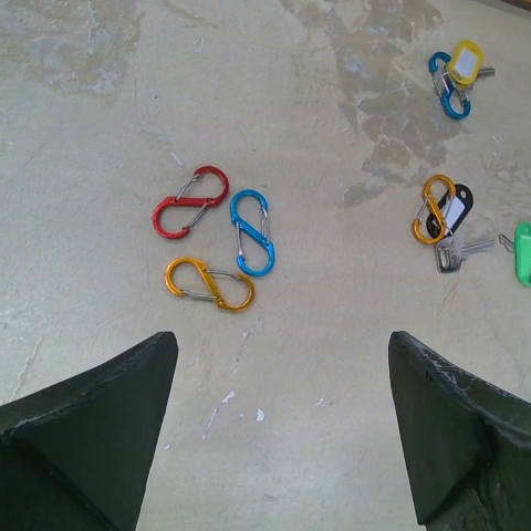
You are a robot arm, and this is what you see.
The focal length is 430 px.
Q: Should the TCP slide left or right to align with the blue clip at (456,108)?
A: right
Q: Along the gripper's pointing direction, would the blue clip at (456,108) lie beyond a 46 centimetres advance? Yes or no?
A: no
